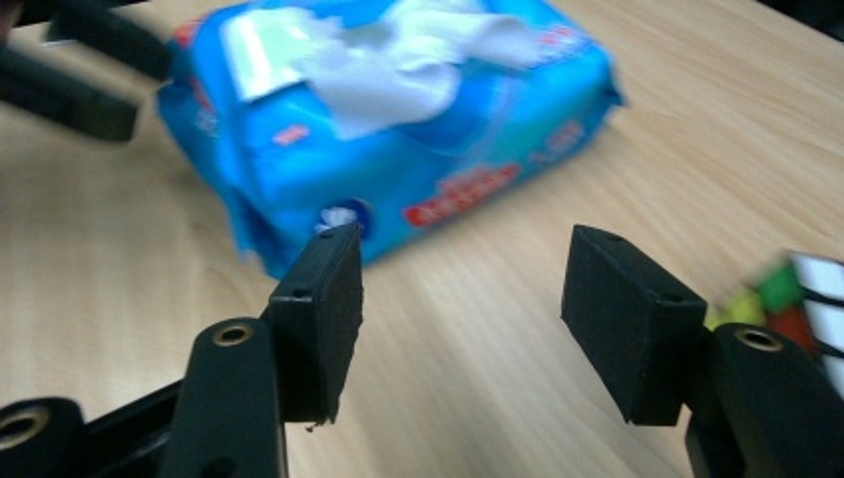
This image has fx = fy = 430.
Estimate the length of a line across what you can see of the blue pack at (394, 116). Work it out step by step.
True size ≈ 20.7 cm
Edge pixels: (185, 153), (613, 79)
Apparent size = √((613 − 185)² + (153 − 79)²) = 434 px
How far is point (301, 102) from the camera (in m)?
0.172
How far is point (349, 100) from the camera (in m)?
0.170
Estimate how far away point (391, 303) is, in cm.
19.3
